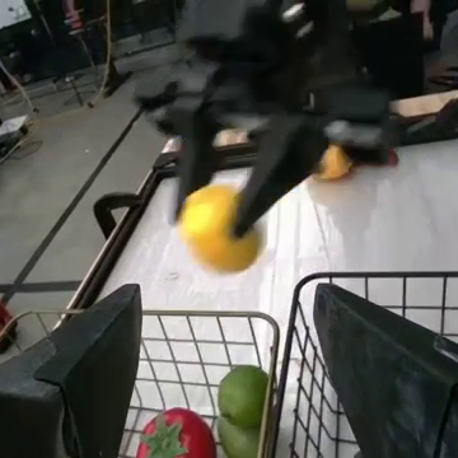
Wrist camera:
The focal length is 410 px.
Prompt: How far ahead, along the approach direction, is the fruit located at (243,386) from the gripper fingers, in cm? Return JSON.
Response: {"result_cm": 18.7}

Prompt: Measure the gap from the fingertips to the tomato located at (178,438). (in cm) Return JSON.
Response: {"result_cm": 27.0}

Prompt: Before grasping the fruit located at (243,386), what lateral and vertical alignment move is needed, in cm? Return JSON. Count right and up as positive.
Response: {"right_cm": 3.5, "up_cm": -18.5}

